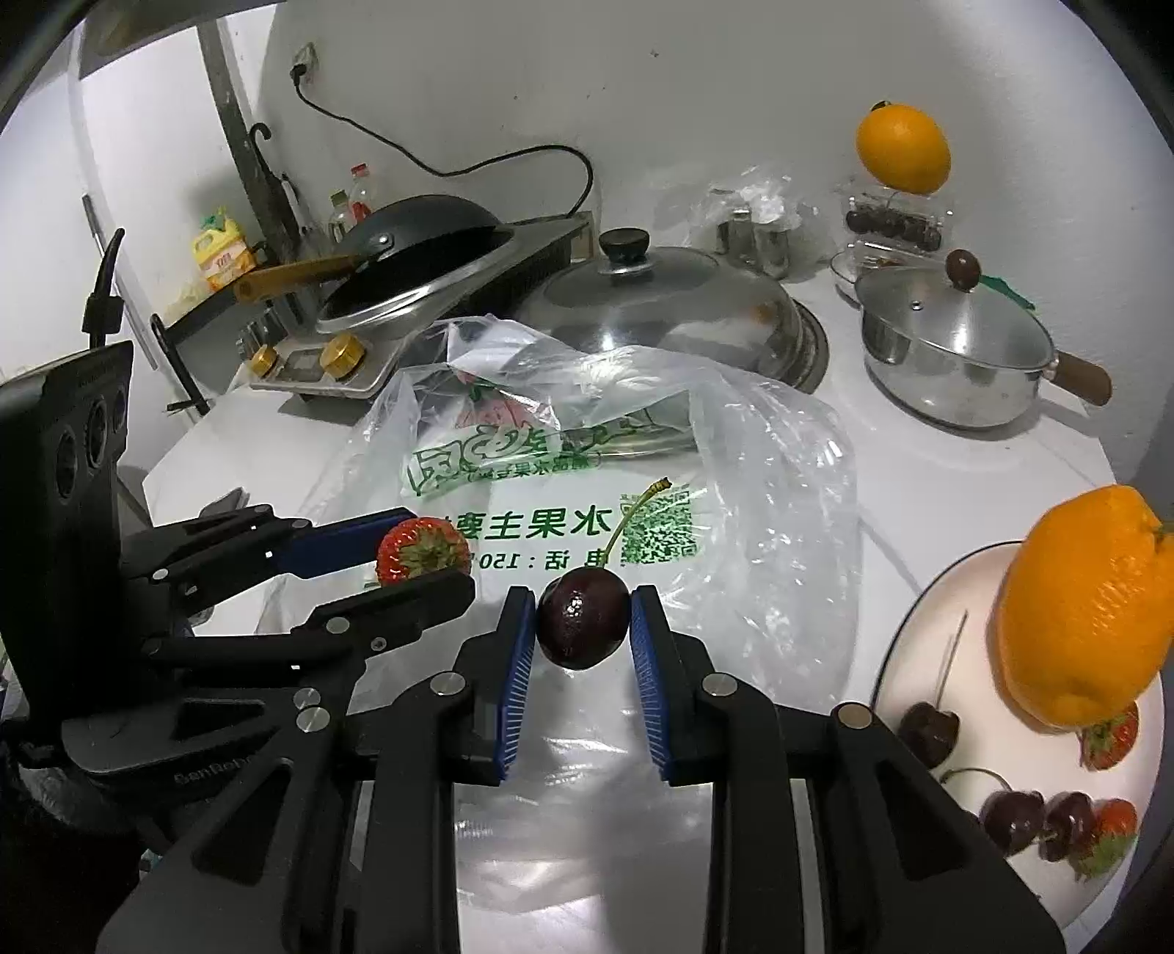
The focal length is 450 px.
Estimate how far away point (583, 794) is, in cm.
14.8
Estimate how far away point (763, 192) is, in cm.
36.2
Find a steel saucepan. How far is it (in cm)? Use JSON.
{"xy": [962, 360], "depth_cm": 19.0}
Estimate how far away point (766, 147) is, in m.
0.405
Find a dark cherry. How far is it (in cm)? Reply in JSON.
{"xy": [584, 621], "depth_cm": 11.1}
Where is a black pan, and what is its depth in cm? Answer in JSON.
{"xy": [412, 250], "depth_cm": 47.7}
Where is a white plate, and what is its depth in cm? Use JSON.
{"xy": [947, 632], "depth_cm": 13.8}
